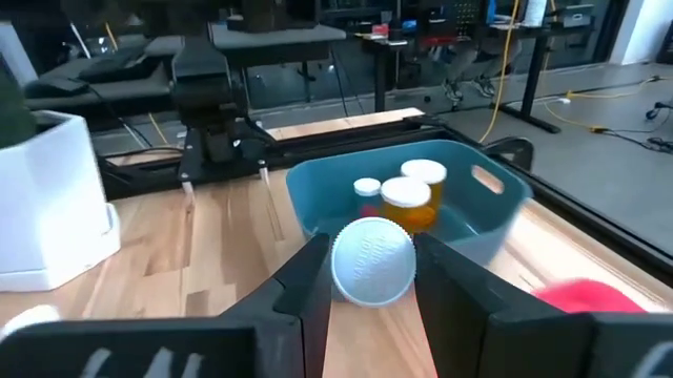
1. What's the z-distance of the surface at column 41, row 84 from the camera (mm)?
approx. 722 mm
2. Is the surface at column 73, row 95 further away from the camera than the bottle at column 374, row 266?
yep
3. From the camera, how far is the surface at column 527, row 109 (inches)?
approx. 120 in
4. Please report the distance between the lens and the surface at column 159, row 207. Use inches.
approx. 18 in
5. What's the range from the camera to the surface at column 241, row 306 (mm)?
approx. 63 mm
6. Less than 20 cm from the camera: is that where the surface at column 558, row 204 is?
nope
